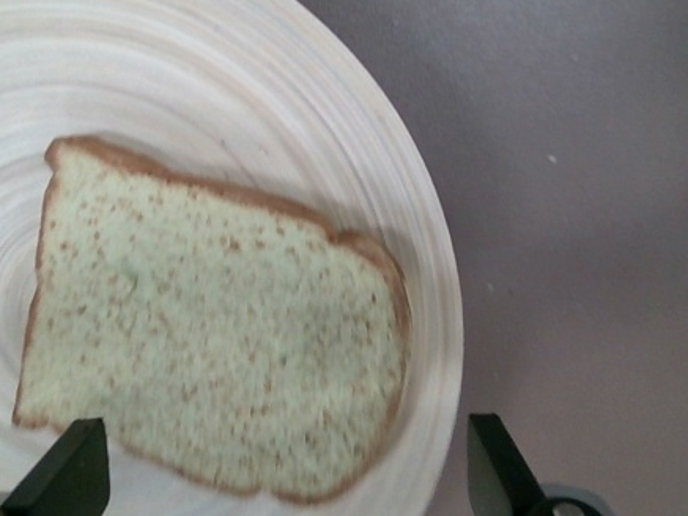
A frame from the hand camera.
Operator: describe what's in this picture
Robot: A slice of brown-speckled bread with a brown crust lies on a pale round plate with a streaky pattern, on a plain grey surface, with two black gripper fingers at the bottom edge.
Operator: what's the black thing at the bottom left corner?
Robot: It looks like one of the gripper's fingers.
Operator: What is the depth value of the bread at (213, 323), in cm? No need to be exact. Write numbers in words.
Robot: Twenty centimetres.
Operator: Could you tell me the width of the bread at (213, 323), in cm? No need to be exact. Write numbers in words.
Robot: Thirteen centimetres.
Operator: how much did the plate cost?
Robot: Can't tell from the photo.
